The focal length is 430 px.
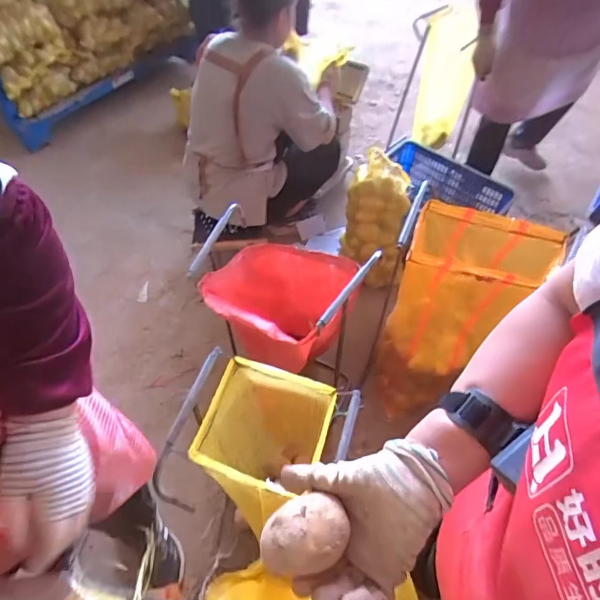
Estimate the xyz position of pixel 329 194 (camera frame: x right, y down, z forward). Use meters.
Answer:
(0.120, -0.431, 1.741)

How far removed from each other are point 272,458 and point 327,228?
1036mm

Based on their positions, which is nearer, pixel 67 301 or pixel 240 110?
pixel 67 301

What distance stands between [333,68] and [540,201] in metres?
1.07

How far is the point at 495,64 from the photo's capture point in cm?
130.4

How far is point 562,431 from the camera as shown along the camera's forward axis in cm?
26.8

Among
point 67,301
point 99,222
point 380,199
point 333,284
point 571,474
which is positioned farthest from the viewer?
point 99,222

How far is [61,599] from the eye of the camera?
452 mm

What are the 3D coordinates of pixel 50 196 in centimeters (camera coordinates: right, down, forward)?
(-86.9, -36.0, 149.1)

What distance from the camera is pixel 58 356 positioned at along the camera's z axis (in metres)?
0.46

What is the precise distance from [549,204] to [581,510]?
1.94 m

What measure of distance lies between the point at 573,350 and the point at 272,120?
1.17 metres

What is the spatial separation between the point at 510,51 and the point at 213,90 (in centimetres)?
89.4

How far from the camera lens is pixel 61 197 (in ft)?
4.92

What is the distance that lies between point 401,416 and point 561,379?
3.470ft

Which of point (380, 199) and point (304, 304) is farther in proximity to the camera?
point (380, 199)

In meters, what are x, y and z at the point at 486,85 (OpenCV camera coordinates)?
(0.587, -0.675, 1.344)

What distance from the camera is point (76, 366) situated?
480mm

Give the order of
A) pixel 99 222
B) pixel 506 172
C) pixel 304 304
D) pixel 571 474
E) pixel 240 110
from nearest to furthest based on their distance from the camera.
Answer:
pixel 571 474, pixel 304 304, pixel 240 110, pixel 99 222, pixel 506 172

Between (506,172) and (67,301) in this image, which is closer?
(67,301)

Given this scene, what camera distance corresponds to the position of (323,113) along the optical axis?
1.31m

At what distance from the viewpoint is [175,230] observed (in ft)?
5.67

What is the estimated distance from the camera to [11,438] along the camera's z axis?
455 millimetres
